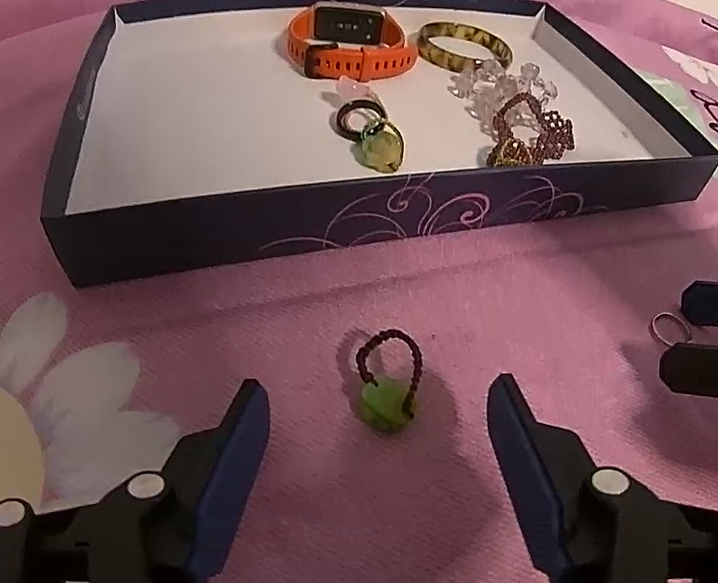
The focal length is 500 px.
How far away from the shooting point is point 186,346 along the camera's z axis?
141 mm

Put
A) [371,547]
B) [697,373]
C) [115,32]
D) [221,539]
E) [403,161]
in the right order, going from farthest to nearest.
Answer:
[115,32] > [403,161] > [697,373] > [371,547] > [221,539]

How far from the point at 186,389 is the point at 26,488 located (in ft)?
0.19

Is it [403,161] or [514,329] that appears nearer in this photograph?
[514,329]

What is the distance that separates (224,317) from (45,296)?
64 mm

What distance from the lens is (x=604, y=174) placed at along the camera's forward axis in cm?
17.8

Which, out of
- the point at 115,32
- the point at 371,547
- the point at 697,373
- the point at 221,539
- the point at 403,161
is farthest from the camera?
the point at 115,32

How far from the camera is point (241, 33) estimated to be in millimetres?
256

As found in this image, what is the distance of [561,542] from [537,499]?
1.3 cm

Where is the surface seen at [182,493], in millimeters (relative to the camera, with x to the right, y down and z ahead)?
(-31, 36, 79)

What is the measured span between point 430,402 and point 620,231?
0.12 m

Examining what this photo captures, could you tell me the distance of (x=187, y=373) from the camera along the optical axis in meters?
0.14

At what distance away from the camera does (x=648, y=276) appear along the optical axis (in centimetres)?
18.1

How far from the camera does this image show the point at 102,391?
128mm

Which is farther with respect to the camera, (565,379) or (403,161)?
(403,161)

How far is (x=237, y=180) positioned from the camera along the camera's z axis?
0.602ft

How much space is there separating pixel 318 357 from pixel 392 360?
0.02 metres

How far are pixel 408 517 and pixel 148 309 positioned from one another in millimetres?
98

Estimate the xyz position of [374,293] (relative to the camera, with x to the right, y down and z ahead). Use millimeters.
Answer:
(5, 1, 161)

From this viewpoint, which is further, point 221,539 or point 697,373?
point 697,373

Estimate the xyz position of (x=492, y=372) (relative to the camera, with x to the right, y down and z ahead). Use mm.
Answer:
(41, 25, 148)

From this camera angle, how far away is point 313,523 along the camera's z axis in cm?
11.5

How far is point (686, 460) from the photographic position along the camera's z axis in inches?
5.17
